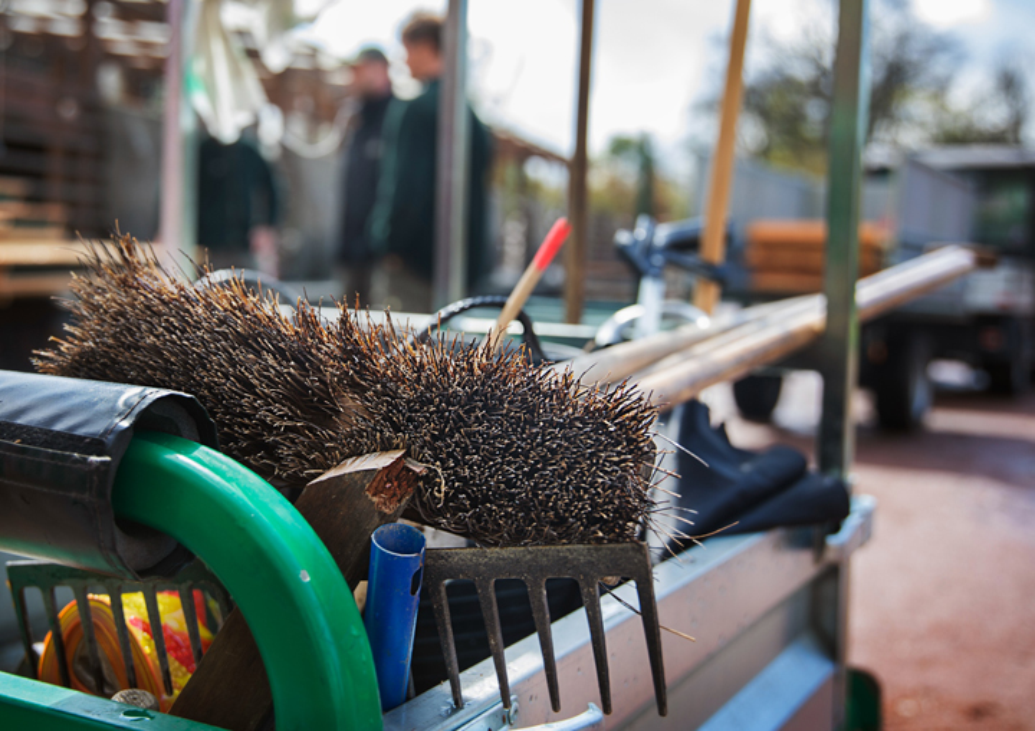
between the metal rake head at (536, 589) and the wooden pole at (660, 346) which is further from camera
wooden pole
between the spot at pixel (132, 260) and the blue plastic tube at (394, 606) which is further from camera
spot at pixel (132, 260)
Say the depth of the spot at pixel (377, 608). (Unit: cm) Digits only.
78.1
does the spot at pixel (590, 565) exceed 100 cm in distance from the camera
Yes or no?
No
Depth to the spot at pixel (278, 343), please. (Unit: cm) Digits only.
84.1
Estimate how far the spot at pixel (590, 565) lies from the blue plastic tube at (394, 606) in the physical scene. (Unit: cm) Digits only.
13.2
